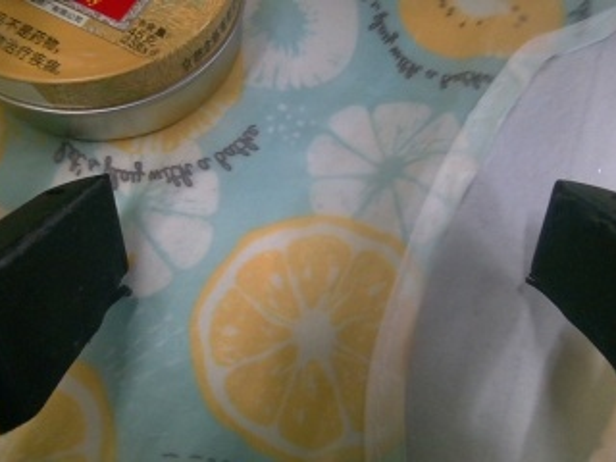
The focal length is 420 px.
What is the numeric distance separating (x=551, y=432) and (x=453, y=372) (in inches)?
0.96

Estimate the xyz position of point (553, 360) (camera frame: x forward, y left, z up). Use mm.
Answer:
(96, -56, -30)

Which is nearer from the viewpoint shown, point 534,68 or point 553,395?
point 553,395

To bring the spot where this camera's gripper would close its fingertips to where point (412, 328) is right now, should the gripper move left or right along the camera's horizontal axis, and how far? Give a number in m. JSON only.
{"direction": "right", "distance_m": 0.021}

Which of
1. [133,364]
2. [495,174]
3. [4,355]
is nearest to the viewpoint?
[4,355]

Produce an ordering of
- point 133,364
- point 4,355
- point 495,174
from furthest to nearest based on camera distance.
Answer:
point 495,174 > point 133,364 > point 4,355

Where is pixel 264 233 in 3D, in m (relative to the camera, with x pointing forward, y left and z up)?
(0.098, 0.010, -0.001)

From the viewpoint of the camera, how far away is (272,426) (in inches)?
3.37

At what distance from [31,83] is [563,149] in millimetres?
127

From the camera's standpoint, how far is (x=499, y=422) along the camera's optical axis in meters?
0.091

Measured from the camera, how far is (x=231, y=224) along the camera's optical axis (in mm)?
98

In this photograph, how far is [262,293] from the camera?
0.308 feet

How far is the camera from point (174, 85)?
0.299ft

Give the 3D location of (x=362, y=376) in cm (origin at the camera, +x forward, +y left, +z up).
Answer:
(9.0, -1.2, -3.1)

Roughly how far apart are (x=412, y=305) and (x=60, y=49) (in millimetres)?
92

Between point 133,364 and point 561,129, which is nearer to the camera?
point 133,364

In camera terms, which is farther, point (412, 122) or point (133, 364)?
point (412, 122)

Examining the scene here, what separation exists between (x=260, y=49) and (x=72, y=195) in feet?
0.218

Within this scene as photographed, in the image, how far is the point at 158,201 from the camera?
0.098 m

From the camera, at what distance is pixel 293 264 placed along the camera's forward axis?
9.6 cm

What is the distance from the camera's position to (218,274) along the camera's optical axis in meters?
0.094

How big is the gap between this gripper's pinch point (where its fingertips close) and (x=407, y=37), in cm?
5.7

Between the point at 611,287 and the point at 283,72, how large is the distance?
8.7cm

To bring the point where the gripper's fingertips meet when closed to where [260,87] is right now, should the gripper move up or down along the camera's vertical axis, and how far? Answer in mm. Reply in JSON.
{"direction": "up", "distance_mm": 33}

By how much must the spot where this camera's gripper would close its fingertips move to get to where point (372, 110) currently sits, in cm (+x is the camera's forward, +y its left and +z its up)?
(0.2, -1.4, 2.7)

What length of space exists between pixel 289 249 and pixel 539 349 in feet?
0.203

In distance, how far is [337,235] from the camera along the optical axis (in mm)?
99
